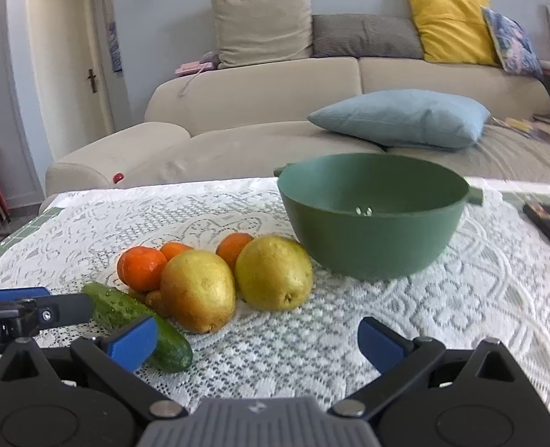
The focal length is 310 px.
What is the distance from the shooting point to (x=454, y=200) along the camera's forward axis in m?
0.290

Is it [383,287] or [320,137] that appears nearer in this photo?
[383,287]

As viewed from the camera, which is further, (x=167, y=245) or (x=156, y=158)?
(x=156, y=158)

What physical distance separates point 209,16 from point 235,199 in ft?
4.280

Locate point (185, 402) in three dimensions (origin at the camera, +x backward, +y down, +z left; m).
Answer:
(-0.186, 0.125, 0.062)

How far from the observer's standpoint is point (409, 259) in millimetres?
245

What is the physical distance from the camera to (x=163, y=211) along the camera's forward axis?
508 mm

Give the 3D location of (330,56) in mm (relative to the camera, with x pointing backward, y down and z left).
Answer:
(-1209, -730, -246)

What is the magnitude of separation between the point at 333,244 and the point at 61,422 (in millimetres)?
233

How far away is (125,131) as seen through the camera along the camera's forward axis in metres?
1.128

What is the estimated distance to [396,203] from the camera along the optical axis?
0.383 m

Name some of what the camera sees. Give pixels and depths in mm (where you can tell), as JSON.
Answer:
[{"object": "cucumber", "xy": [170, 347], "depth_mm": 201}, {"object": "green bowl", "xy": [373, 224], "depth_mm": 225}, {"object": "beige sofa", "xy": [263, 131]}, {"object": "pears", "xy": [273, 272], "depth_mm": 235}]

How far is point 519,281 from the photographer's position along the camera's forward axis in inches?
9.73

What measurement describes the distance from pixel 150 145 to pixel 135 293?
924 millimetres

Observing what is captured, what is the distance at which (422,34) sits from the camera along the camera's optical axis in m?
1.083

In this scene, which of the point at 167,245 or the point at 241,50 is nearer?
the point at 167,245

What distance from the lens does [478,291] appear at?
0.249m

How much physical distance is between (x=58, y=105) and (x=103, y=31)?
2.981 ft
